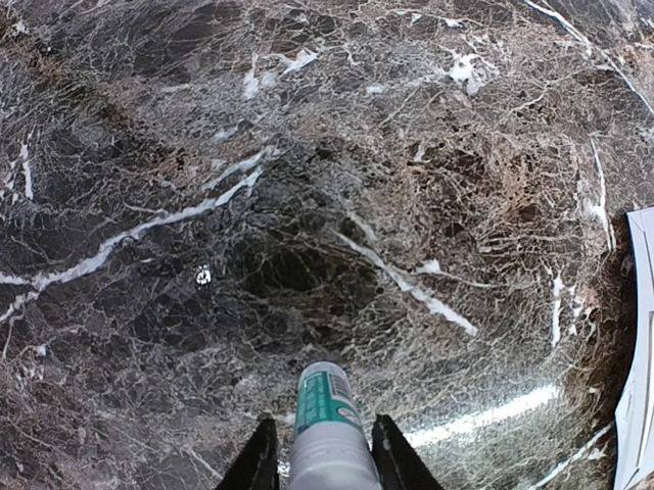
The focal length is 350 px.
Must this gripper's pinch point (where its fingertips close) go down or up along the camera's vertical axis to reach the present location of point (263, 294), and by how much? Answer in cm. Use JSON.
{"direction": "up", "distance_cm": 3.2}

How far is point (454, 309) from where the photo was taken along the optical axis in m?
0.160

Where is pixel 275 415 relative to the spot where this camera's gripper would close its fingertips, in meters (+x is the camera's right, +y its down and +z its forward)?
(-0.023, 0.028, 0.063)

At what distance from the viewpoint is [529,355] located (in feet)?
0.522

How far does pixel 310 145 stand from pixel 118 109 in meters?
0.110

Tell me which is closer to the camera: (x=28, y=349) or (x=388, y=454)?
(x=388, y=454)

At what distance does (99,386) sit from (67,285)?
57mm

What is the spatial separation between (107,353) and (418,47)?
0.769ft

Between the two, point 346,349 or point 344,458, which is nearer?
point 344,458

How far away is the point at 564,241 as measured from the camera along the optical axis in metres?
0.163

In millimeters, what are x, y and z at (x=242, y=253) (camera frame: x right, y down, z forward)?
(-35, 3, 159)

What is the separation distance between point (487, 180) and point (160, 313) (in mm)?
176

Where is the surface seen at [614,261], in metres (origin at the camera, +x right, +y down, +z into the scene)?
(0.183, 0.009, 0.163)

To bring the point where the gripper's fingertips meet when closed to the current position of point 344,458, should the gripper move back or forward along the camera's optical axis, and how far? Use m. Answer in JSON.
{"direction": "back", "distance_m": 0.017}

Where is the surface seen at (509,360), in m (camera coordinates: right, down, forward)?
(0.100, 0.060, 0.159)

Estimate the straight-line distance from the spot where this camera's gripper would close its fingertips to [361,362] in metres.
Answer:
0.067

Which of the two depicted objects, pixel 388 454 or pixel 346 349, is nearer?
pixel 388 454

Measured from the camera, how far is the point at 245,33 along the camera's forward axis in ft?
0.543

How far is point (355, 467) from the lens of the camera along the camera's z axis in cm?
7.3

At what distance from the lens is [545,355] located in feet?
0.522

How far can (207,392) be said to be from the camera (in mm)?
155

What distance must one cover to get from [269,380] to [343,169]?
0.105 m

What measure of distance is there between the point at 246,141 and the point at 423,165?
8.7 cm

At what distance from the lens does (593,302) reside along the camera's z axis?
16.1cm

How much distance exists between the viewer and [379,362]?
0.158m
